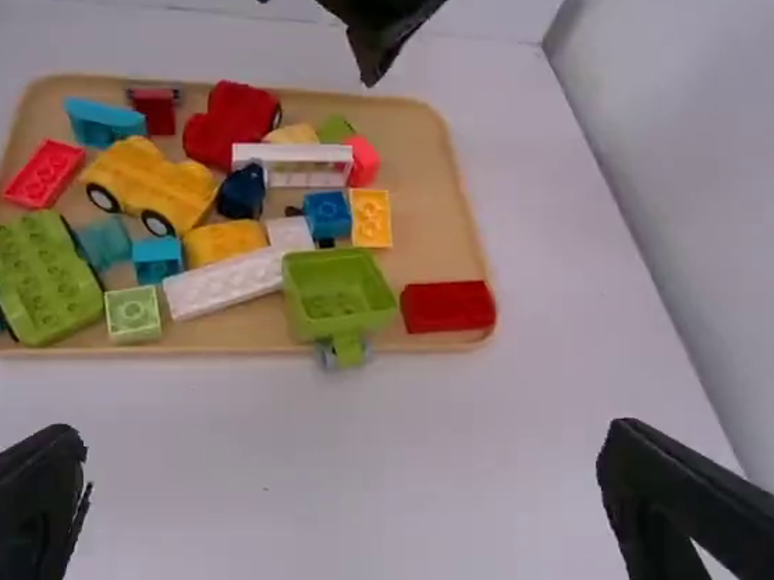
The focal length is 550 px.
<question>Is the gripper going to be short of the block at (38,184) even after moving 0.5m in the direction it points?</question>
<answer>no</answer>
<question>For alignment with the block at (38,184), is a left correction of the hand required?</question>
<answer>yes</answer>
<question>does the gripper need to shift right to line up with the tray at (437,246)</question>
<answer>yes</answer>
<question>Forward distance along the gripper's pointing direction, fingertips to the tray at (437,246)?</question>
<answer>34.5cm</answer>
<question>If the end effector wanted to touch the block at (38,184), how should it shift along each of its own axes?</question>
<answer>23.1cm to the left / 5.9cm down / 31.9cm forward</answer>
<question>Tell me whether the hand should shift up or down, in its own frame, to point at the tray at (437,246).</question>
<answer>down</answer>
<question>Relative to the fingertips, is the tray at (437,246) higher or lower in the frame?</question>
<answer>higher</answer>
